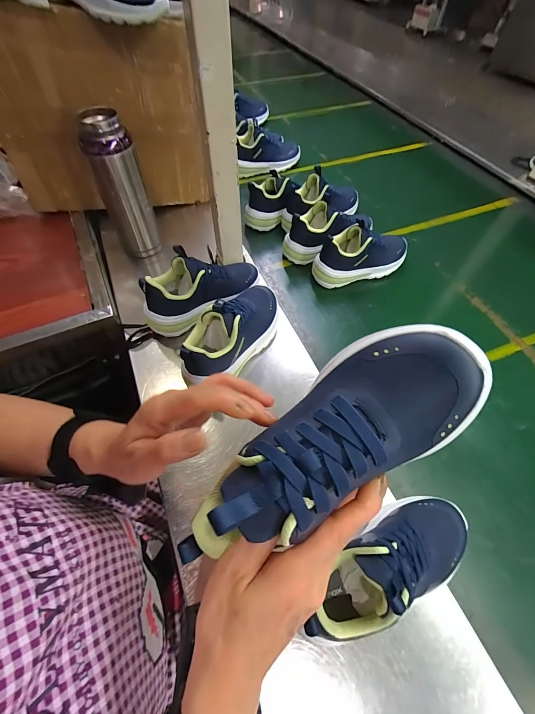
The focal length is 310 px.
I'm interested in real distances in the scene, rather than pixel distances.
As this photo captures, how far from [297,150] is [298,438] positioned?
92.0 cm

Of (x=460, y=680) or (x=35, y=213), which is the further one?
(x=35, y=213)

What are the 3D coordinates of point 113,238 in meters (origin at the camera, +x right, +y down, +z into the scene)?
(-0.343, -0.264, 0.679)

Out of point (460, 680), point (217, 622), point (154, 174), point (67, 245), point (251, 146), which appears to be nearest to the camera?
point (217, 622)

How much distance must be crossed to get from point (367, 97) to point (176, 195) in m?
0.879

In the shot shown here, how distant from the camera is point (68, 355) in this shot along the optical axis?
0.717 m

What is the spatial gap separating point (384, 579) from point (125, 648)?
0.707ft

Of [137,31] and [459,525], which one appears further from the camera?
[137,31]

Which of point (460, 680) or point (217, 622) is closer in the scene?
point (217, 622)

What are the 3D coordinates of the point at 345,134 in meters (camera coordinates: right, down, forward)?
(0.273, -0.777, 1.064)

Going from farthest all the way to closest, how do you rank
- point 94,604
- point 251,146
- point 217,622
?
point 251,146, point 94,604, point 217,622

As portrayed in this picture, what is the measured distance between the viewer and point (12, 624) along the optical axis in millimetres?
182

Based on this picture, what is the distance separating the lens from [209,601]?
182mm

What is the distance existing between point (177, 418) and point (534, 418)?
0.546 metres

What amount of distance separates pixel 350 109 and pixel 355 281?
826 mm

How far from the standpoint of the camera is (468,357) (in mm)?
166

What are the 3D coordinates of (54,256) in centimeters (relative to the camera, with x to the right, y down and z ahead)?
(-39.0, -18.4, 55.8)

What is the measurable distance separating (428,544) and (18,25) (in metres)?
0.837

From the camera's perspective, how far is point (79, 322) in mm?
478

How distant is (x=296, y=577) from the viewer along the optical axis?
0.171 meters

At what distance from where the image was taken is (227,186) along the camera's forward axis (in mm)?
467

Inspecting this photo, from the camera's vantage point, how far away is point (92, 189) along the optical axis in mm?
602

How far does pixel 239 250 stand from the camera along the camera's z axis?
0.568 metres
